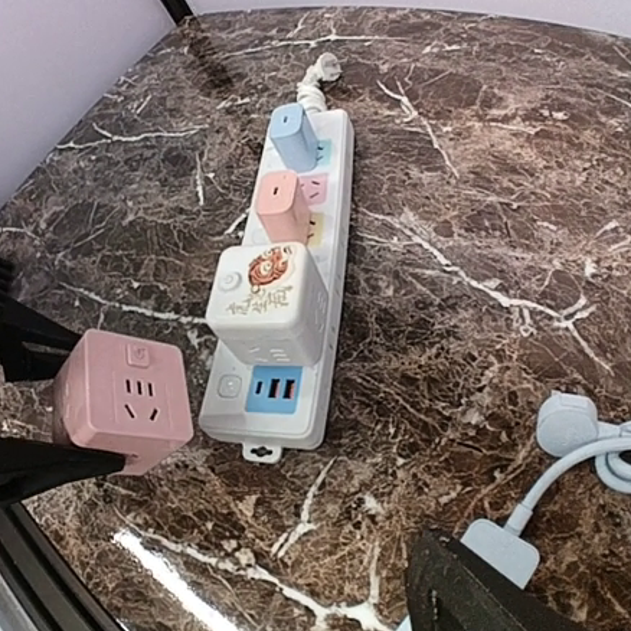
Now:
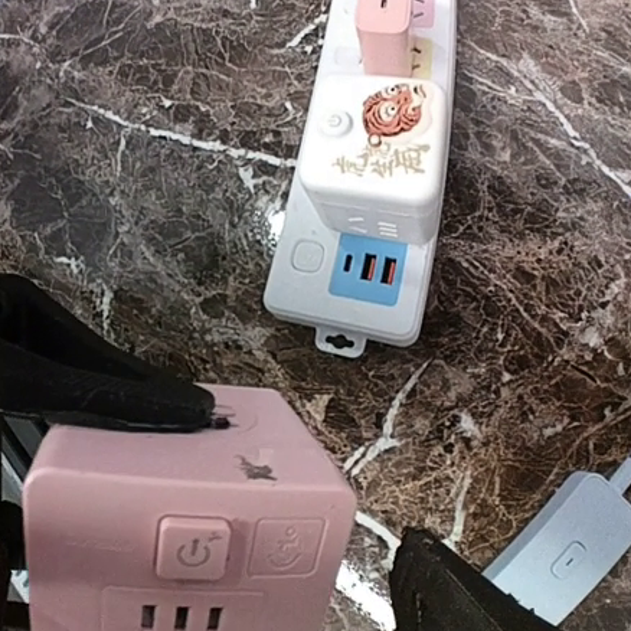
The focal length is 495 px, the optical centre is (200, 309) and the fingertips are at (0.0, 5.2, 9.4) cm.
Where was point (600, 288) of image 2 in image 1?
[475, 377]
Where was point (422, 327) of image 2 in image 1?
[326, 433]
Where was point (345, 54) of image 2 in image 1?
[259, 234]
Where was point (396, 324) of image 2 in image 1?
[297, 426]
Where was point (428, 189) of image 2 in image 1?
[291, 315]
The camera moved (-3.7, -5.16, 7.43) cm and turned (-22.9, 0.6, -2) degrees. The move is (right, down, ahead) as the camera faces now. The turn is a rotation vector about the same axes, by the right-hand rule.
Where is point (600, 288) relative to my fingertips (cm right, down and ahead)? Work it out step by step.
In image 1: (475, 377)
Lens distortion: too large to triangulate
Depth ≈ 19.7 cm
Right of the camera ≈ 20.6 cm
Down from the camera ≈ -1.1 cm
From the fingertips = (right, down, depth) - fingertips = (20.6, -1.1, 19.7) - (0.0, 5.2, 9.4) = (20.6, -6.3, 10.3) cm
Would closing now pinch that exact spot? no
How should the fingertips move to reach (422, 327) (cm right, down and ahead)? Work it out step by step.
In image 1: (326, 433)
Lens distortion: too large to triangulate
Depth ≈ 23.7 cm
Right of the camera ≈ 11.5 cm
Down from the camera ≈ 0.9 cm
From the fingertips = (right, down, depth) - fingertips = (11.5, 0.9, 23.7) - (0.0, 5.2, 9.4) = (11.5, -4.3, 14.3) cm
Would closing now pinch that exact spot? no
